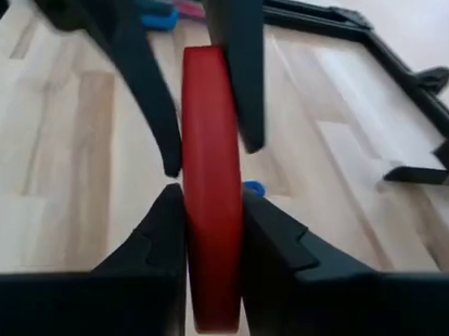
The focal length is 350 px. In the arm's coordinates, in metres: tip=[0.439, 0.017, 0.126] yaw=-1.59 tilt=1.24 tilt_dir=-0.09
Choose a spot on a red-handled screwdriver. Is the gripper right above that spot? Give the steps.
Red-handled screwdriver: pixel (210, 230)
Going straight down, the gripper lands at: (215, 201)
Offset right in the picture ≈ -0.008 m
Offset up in the picture ≈ -0.023 m
Picture right, in the arm's axes = (cos(yaw), sin(yaw)) = (cos(-1.59), sin(-1.59)) = (-0.019, -1.000)
Picture up, in the arm's axes = (-sin(yaw), cos(yaw)) = (1.000, -0.019)
Move = offset right × picture right + offset up × picture up = -0.008 × (-0.019, -1.000) + (-0.023) × (1.000, -0.019) = (-0.023, 0.008) m
Goal = tip + move = (0.439, 0.017) + (-0.023, 0.008) = (0.416, 0.025) m
Length of the move = √((-0.023)² + 0.008²) = 0.024 m
Lined up (within 0.02 m)? 0.024 ≥ 0.02, so no
